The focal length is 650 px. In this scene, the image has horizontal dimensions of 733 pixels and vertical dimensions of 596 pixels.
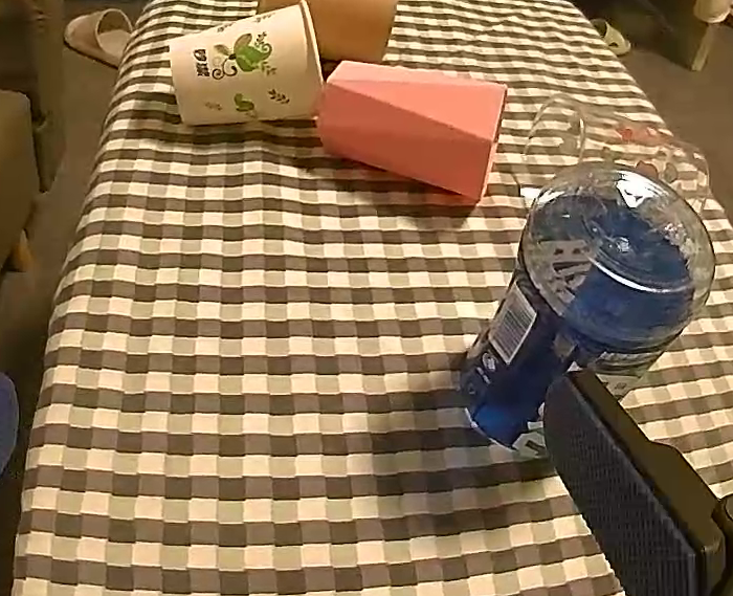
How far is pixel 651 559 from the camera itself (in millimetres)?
80

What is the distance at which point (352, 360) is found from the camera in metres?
0.279

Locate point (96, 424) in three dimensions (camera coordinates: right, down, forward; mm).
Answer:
(-105, 53, 238)

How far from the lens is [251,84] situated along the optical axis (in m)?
0.324

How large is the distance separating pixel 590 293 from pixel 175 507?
16.3 cm

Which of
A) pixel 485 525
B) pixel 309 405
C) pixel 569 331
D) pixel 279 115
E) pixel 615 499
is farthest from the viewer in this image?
pixel 279 115

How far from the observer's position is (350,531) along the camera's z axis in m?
0.232

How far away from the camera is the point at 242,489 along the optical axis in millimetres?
234

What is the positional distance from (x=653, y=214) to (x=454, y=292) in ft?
0.398

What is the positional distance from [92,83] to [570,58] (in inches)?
40.48

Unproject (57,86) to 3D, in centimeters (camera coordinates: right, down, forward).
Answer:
(-40.3, -26.9, 73.9)

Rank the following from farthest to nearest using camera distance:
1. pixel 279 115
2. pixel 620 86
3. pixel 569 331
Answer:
1. pixel 620 86
2. pixel 279 115
3. pixel 569 331

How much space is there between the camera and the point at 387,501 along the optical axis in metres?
0.241

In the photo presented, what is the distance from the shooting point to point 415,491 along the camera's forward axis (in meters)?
0.246

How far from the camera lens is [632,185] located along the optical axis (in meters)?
0.214

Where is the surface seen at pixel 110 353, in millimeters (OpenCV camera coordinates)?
(-107, 26, 259)

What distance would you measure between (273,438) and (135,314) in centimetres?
8.4

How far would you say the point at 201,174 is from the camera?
1.098ft

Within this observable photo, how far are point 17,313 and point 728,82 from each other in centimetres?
187.7

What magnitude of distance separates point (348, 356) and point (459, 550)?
0.318 feet

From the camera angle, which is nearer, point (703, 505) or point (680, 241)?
point (703, 505)

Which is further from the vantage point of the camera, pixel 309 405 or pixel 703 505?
pixel 309 405

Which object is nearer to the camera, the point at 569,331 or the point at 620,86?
the point at 569,331
